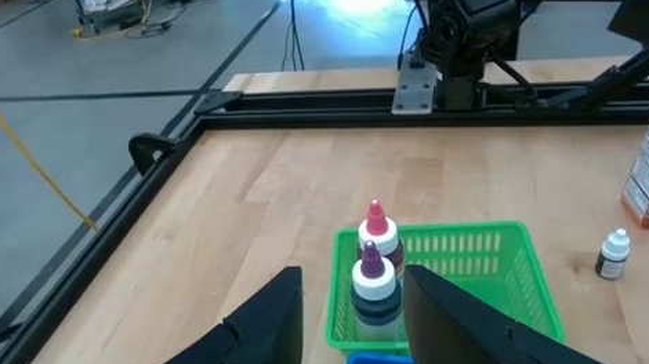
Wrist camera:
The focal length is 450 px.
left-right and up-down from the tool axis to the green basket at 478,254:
Right: 12.9 cm, down: 11.0 cm
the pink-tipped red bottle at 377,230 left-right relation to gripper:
Right
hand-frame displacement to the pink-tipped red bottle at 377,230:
Right: 3.5 cm, down: 6.4 cm, forward: 17.9 cm
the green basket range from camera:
36.8 cm
